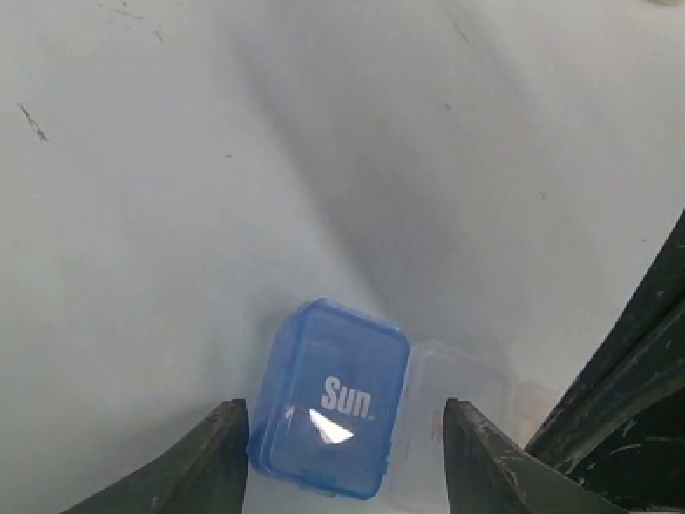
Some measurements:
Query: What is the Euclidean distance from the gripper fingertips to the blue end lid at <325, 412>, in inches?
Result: 0.5in
